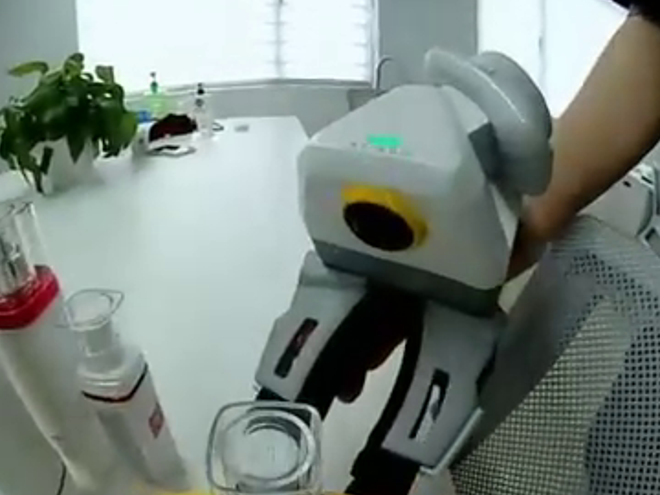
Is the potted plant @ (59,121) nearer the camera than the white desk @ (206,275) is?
no
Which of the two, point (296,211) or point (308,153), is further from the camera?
point (296,211)
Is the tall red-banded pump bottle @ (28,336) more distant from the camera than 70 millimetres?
yes
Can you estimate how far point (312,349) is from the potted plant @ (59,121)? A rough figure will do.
804 millimetres
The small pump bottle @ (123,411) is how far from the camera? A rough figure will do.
144 millimetres
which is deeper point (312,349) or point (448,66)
point (312,349)
